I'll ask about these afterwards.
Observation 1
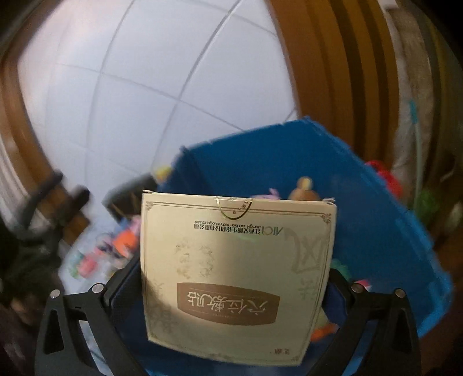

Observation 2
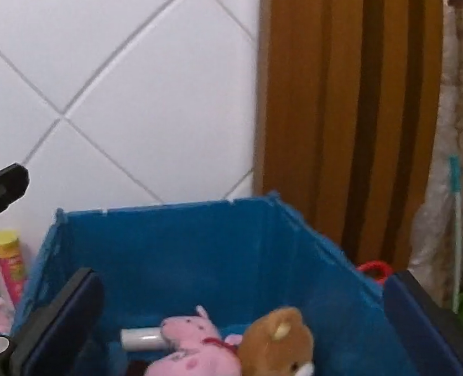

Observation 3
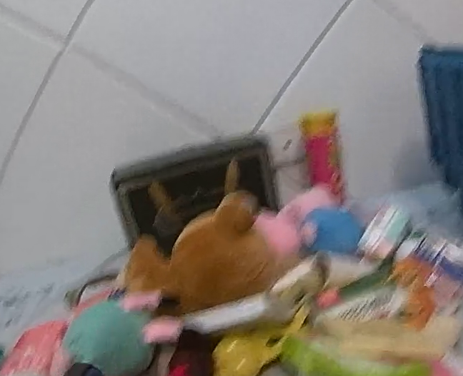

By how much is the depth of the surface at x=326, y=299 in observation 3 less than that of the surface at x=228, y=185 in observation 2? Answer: 38.7 centimetres
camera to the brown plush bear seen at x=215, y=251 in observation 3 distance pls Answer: Approx. 45.1 centimetres
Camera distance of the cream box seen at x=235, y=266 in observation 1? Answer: Approx. 7.8 centimetres
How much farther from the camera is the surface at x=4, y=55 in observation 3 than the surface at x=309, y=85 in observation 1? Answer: 32.1 centimetres
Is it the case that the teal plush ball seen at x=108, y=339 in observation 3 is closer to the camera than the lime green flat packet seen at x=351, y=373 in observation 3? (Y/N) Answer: N
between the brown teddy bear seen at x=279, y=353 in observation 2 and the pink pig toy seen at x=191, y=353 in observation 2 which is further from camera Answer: The pink pig toy
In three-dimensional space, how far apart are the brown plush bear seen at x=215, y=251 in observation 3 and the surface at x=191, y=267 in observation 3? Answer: Approx. 3.3 centimetres
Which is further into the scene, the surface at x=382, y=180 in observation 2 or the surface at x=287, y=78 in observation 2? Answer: The surface at x=382, y=180 in observation 2
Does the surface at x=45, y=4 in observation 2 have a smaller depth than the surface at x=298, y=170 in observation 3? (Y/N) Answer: Y
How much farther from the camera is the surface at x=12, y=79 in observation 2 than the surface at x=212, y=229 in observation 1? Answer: 52.9 centimetres
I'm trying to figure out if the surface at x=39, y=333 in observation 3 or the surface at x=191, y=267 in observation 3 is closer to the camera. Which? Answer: The surface at x=191, y=267 in observation 3
